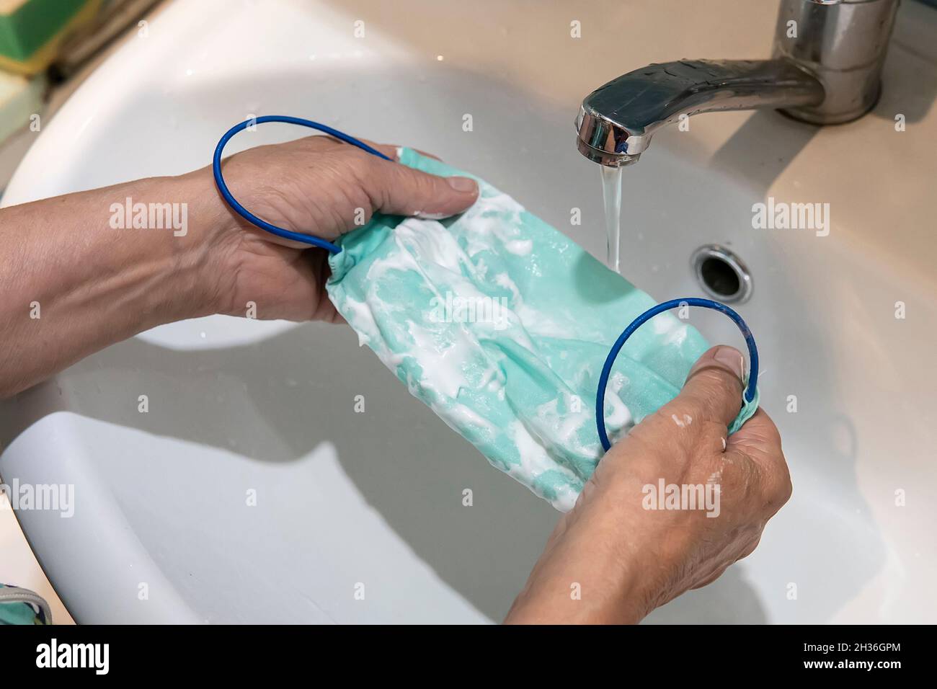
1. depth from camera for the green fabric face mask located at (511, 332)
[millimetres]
601
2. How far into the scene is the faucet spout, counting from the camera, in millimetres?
548
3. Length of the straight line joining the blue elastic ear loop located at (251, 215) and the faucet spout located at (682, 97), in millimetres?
197
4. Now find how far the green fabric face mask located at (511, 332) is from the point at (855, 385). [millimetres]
168
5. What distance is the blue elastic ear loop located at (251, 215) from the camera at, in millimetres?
615
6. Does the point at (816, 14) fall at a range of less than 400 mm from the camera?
nope
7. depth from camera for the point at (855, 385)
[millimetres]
642
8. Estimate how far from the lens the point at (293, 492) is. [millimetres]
673
